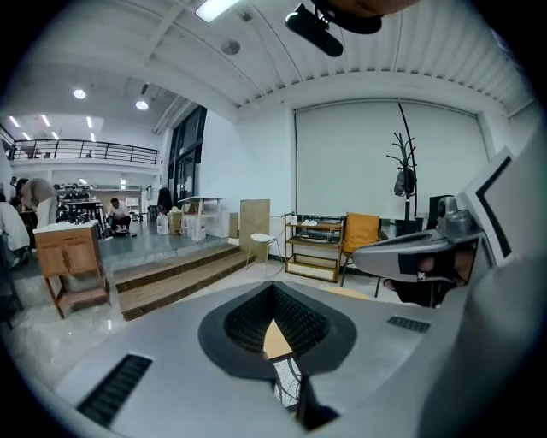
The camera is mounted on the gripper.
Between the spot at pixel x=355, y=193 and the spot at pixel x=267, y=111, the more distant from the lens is the spot at pixel x=267, y=111.
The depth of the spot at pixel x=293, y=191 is 1.96 m.
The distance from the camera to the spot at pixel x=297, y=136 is 1.95 m.
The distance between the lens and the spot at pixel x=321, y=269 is 1.44 m.
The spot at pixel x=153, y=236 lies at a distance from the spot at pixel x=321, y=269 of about 3.23 m.
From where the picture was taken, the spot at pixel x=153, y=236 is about 2.16 m away.
